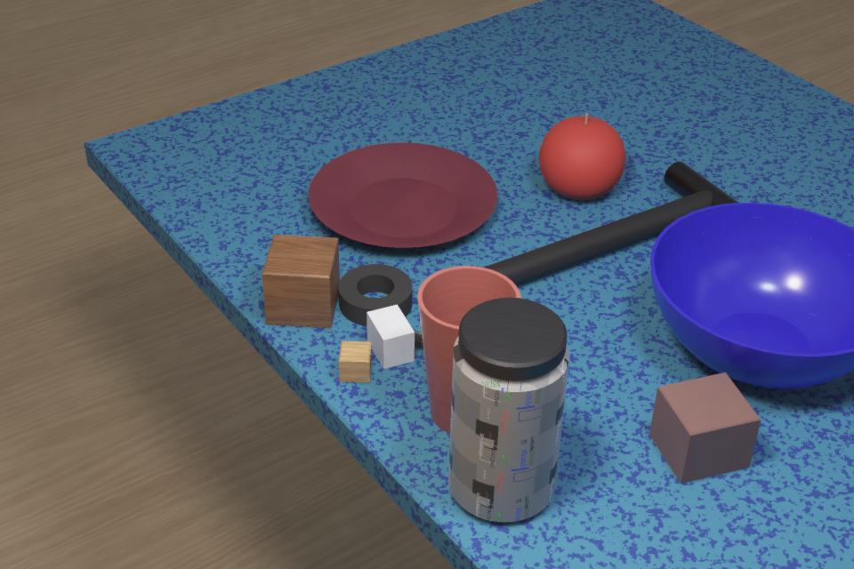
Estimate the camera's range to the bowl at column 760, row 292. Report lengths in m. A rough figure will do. About 1.06 m.
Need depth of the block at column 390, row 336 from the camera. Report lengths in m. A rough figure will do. About 0.98 m.
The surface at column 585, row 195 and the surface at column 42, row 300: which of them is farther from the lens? The surface at column 42, row 300.
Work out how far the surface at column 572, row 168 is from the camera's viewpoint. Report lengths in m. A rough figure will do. About 1.14 m.
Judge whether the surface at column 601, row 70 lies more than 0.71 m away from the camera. Yes.
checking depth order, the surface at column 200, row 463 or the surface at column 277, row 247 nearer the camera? The surface at column 277, row 247.
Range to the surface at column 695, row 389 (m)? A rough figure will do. About 0.90 m.
